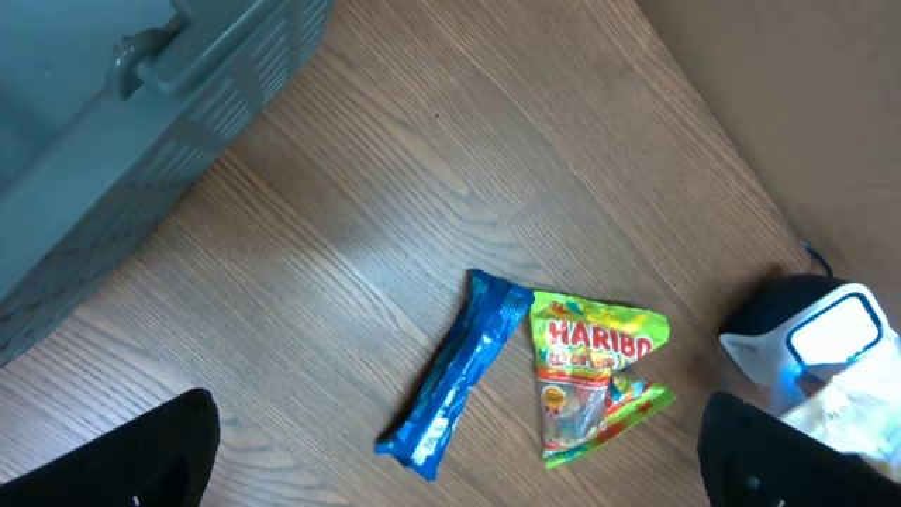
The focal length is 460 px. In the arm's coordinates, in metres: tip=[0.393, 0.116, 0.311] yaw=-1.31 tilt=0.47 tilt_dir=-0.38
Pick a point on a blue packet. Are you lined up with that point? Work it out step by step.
Blue packet: pixel (499, 302)
Going straight down, the gripper lands at: (343, 264)
Offset right in the image ≈ 0.125 m
Offset up in the image ≈ -0.029 m
Image right, in the arm's axes = (cos(yaw), sin(yaw)) = (cos(-1.31), sin(-1.31)) = (0.258, -0.966)
Image up, in the arm's axes = (-sin(yaw), cos(yaw)) = (0.966, 0.258)
Move = offset right × image right + offset up × image up = 0.125 × (0.258, -0.966) + (-0.029) × (0.966, 0.258) = (0.004, -0.128) m
Target = tip + move = (0.393, 0.116) + (0.004, -0.128) = (0.397, -0.012) m
Distance to move = √(0.004² + (-0.128)²) = 0.128 m
Lined up (within 0.02 m)? 0.128 ≥ 0.02, so no
